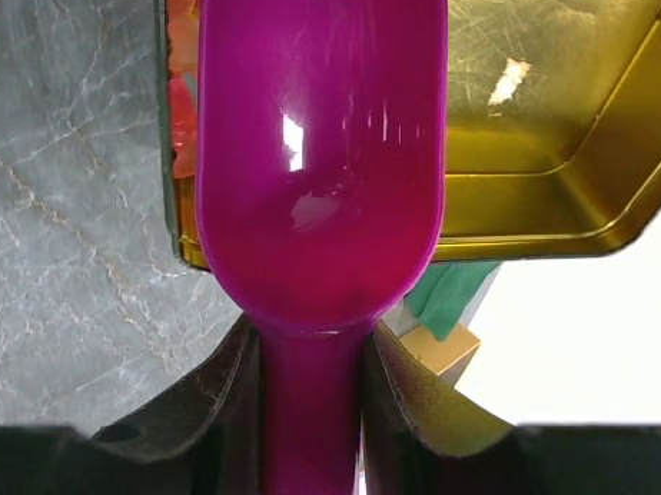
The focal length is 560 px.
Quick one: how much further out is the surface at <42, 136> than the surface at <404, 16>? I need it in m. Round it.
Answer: 0.05
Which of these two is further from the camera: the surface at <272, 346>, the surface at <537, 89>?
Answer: surface at <537, 89>
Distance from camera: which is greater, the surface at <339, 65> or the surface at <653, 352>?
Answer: surface at <653, 352>
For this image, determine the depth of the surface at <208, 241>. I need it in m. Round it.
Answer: 0.12
